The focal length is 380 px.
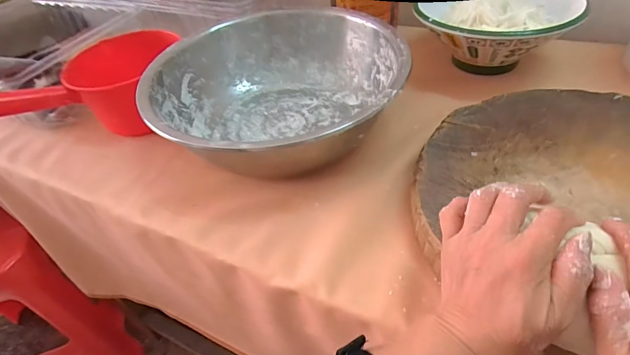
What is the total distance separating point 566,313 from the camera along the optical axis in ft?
0.748

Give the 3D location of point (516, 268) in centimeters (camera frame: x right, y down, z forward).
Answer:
(12.6, 5.7, 23.9)

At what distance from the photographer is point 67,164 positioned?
1.798ft

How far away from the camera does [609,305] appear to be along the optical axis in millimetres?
226

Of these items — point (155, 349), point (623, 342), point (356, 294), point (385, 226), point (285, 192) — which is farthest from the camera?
point (155, 349)

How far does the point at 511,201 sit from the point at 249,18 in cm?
50.2

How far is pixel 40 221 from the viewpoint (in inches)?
26.42

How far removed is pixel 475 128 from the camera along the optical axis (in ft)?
1.500

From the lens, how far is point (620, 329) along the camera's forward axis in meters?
0.222

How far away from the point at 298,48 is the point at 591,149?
0.439 m

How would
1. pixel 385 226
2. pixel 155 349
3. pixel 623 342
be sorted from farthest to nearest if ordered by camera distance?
pixel 155 349 > pixel 385 226 > pixel 623 342

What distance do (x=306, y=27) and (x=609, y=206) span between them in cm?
47.7

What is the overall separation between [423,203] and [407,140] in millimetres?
148

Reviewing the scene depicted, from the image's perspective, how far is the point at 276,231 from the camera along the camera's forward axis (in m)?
0.427

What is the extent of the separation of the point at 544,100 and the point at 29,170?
72.4cm

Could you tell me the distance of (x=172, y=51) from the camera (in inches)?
21.62

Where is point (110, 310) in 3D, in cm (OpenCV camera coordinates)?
(-54.4, 35.3, 101.0)

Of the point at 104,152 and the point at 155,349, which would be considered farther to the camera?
the point at 155,349

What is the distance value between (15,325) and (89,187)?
1.010m

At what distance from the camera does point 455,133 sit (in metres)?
0.456

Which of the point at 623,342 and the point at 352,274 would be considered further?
the point at 352,274

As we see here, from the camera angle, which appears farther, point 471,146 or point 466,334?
point 471,146

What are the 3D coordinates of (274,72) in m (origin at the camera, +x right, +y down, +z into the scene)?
(-0.070, -0.180, 0.653)
